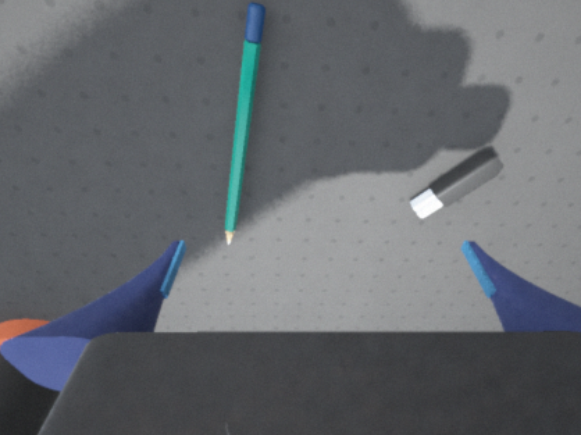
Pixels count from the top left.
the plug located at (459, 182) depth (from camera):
182 millimetres
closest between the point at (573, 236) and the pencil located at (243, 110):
The pencil located at (243, 110)
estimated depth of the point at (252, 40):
137 millimetres
